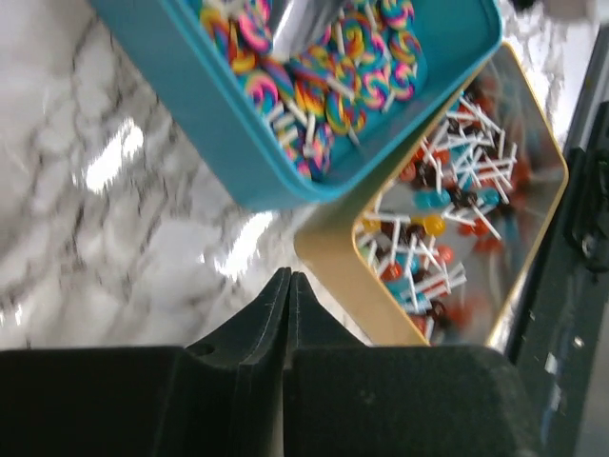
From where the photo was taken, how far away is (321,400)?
0.031 metres

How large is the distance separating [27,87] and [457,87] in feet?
0.675

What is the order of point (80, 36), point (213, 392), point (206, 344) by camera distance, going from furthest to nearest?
point (80, 36) > point (206, 344) > point (213, 392)

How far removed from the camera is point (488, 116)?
279 millimetres

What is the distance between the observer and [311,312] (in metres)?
0.099

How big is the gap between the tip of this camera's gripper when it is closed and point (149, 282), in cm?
6.4

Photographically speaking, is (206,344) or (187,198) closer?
(206,344)

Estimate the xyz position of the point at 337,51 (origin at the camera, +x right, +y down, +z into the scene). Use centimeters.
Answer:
(1.7, -10.3, 21.0)

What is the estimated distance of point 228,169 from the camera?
6.60 inches

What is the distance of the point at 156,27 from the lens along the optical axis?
5.27 inches

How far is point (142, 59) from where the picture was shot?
156mm

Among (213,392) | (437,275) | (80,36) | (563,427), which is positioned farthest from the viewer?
(563,427)

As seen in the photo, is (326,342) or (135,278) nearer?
(326,342)

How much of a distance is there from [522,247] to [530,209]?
0.106 feet

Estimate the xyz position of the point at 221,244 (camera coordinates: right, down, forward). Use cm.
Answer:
(-4.2, 0.5, 18.2)

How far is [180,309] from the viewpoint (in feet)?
0.557

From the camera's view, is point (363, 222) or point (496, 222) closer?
point (363, 222)

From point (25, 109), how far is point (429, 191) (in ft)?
0.729

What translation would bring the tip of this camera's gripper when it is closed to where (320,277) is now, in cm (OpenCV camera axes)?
(1.4, 0.6, 5.9)

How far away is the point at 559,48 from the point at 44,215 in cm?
47.8

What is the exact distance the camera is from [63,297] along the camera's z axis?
0.479 feet

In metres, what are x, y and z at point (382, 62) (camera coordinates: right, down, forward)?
(0.045, -0.103, 0.223)

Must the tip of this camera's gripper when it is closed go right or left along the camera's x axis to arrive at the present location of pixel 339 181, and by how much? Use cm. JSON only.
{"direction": "right", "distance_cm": 2.0}

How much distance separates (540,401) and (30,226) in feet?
1.295

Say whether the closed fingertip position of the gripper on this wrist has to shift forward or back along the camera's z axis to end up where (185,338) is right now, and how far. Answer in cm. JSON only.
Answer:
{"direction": "forward", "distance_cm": 2.1}

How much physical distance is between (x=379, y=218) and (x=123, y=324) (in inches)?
5.53

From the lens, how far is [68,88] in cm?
15.1
